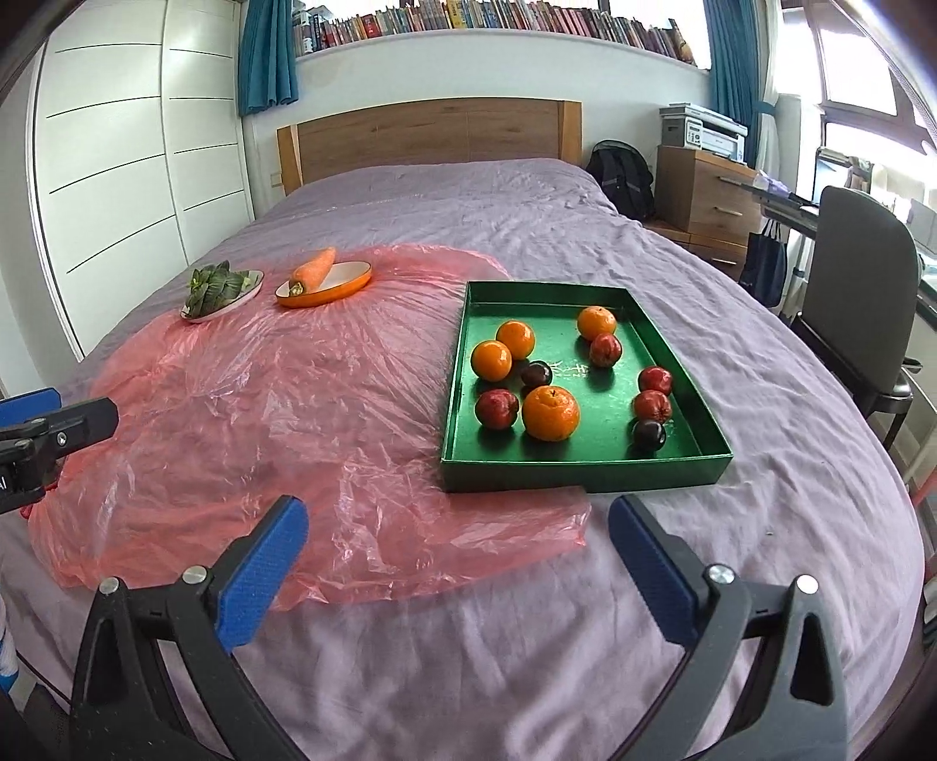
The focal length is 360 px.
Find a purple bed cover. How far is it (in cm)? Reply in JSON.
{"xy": [479, 669], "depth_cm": 14.4}
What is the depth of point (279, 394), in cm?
32.8
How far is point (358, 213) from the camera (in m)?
1.030
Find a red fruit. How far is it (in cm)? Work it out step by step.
Pixel: (496, 408)
Edges: (477, 402), (517, 415)
Apparent size = √((517 - 477)² + (415 - 402)²) = 42 px
True size ≈ 3.3 cm
Depth = focal length × true size / apparent size = 360 × 3.3 / 42 = 28.3 cm
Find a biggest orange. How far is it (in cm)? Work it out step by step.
Pixel: (551, 410)
Edges: (522, 413), (580, 413)
Apparent size = 580 - 522 = 58 px
True size ≈ 4.5 cm
Depth = focal length × true size / apparent size = 360 × 4.5 / 58 = 27.9 cm
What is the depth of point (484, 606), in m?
0.173
